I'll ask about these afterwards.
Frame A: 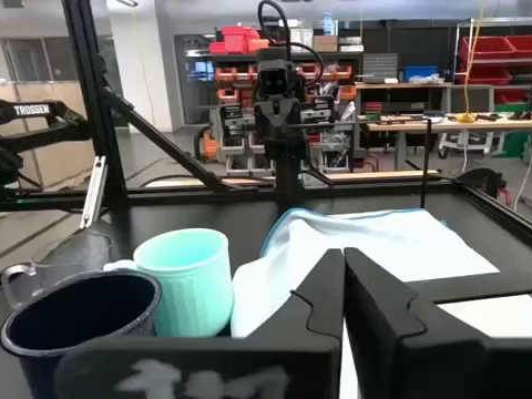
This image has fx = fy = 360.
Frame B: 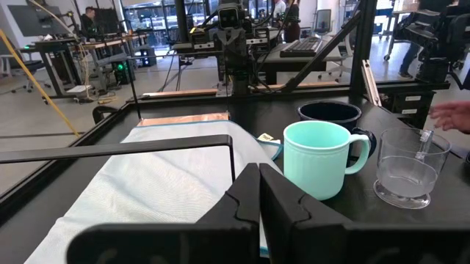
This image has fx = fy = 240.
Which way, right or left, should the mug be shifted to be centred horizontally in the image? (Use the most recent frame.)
left
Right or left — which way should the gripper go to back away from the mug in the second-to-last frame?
right
